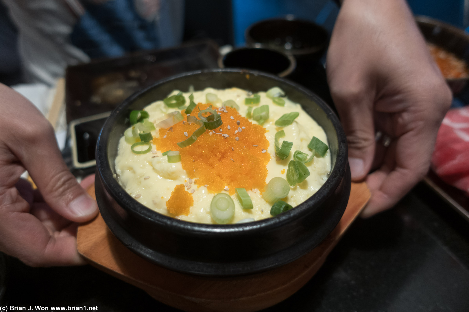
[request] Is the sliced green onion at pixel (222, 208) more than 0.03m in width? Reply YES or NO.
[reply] NO
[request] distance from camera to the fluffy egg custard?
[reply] It's about 0.222m away.
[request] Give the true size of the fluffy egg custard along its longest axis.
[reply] Somewhere around 0.152m.
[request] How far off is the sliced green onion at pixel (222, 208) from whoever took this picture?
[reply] 0.197m, roughly.
